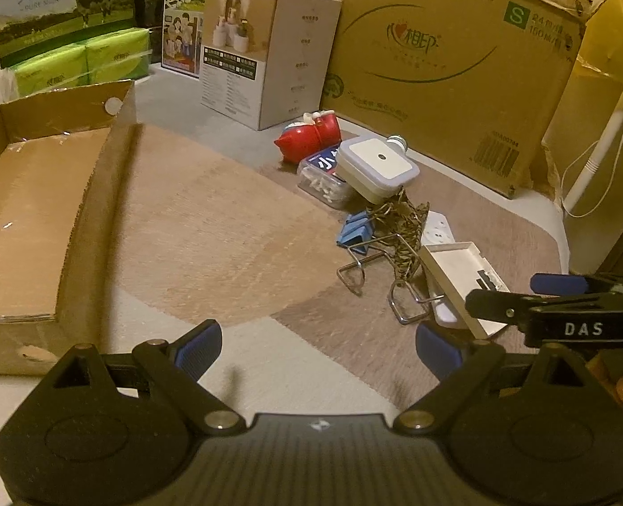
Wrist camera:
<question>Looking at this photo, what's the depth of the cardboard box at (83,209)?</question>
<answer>Roughly 169 mm.</answer>
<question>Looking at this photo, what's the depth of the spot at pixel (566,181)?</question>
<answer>Roughly 709 mm.</answer>
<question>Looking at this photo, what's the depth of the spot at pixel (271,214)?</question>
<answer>Roughly 290 mm.</answer>
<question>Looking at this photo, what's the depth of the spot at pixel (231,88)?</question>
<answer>Roughly 381 mm.</answer>
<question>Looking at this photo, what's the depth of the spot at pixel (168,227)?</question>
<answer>Roughly 257 mm.</answer>
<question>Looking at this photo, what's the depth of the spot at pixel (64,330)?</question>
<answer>Roughly 126 mm.</answer>
